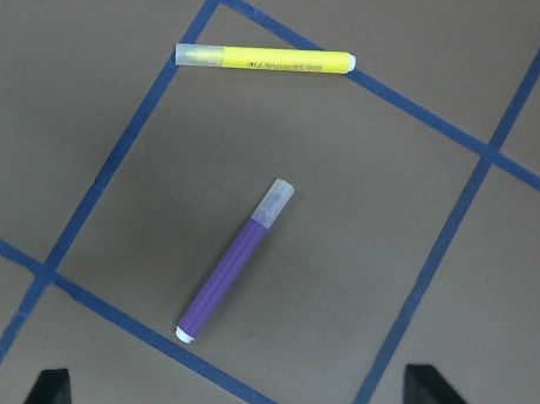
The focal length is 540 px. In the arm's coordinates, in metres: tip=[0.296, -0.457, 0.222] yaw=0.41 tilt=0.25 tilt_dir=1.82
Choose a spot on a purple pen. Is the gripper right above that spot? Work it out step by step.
Purple pen: at (210, 295)
Where the gripper would land: (200, 308)
Error right in the picture ≈ 0.007 m
Error up in the picture ≈ 0.009 m
Picture right, in the arm's axes = (cos(yaw), sin(yaw)) = (cos(0.41), sin(0.41)) = (0.917, 0.399)
Picture up, in the arm's axes = (-sin(yaw), cos(yaw)) = (-0.399, 0.917)
Move = error right × picture right + error up × picture up = 0.007 × (0.917, 0.399) + 0.009 × (-0.399, 0.917) = (0.003, 0.011) m
New position = tip + move = (0.296, -0.457) + (0.003, 0.011) = (0.299, -0.446) m
Distance to move = √(0.003² + 0.011²) = 0.011 m
Lined up (within 0.02 m)? 0.011 < 0.02, so yes
